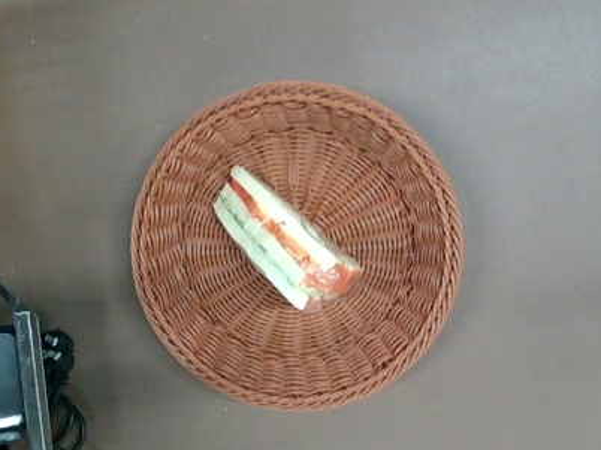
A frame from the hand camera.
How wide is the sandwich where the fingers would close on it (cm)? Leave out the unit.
5.6
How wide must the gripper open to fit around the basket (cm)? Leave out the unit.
29.3
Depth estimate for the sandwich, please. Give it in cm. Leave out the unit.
46.8
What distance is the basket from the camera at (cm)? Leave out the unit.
54.3
